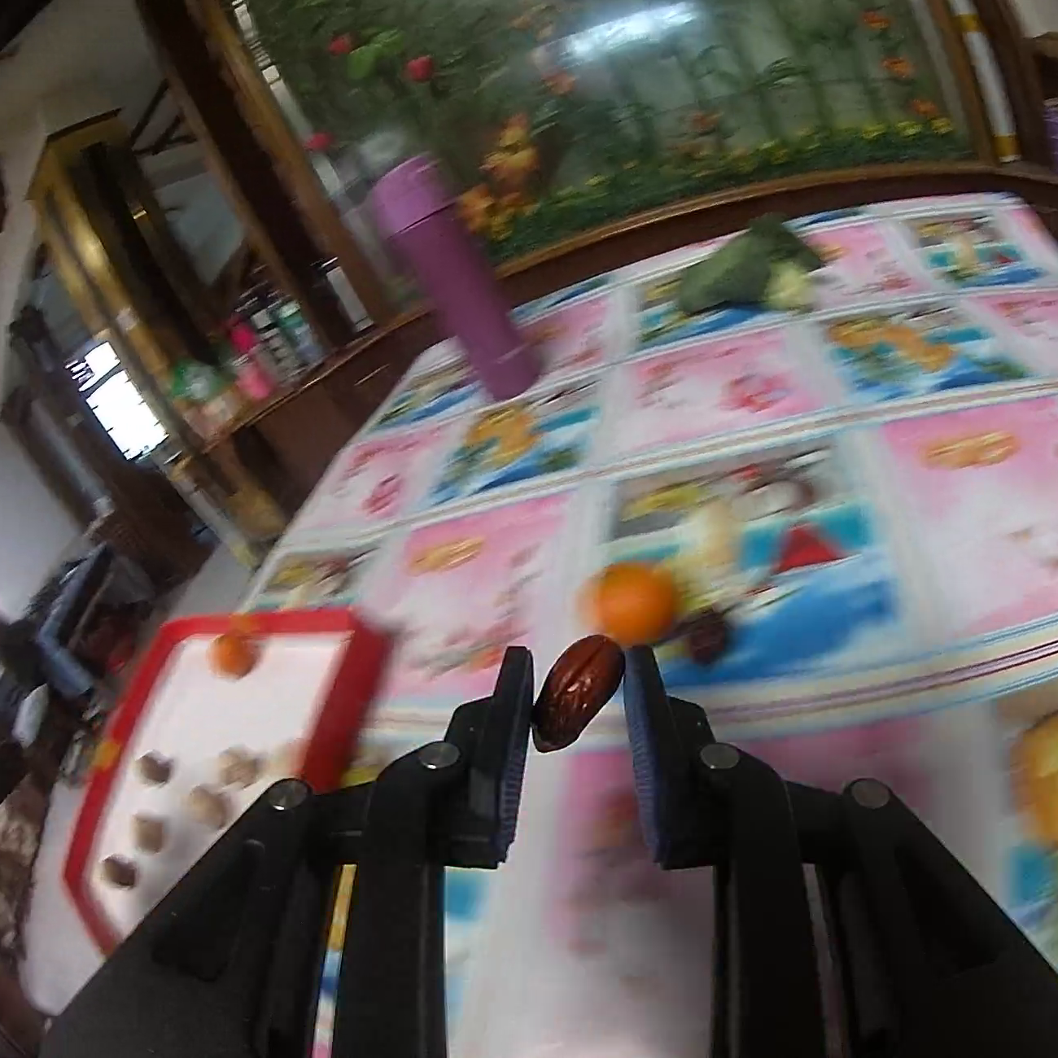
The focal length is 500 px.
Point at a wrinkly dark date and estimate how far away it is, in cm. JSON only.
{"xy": [582, 681], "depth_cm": 11.4}
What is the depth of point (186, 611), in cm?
255.3
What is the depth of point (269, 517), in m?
1.934
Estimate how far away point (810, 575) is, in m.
0.181
